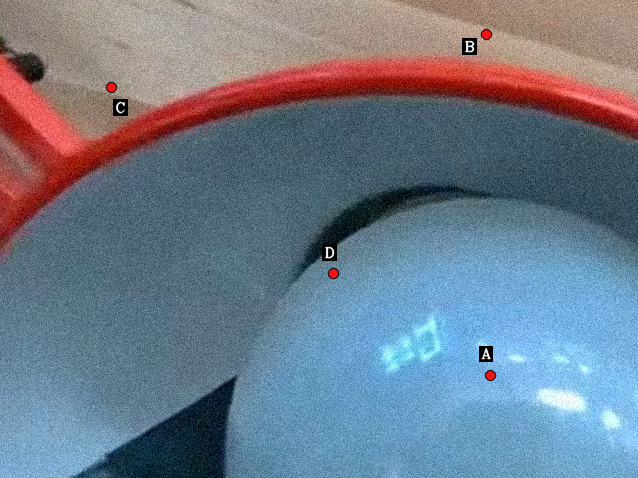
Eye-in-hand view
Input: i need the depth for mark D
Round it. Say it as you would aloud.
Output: eight centimetres
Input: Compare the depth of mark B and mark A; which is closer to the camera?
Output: mark A
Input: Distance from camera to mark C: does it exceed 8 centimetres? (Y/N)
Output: Y
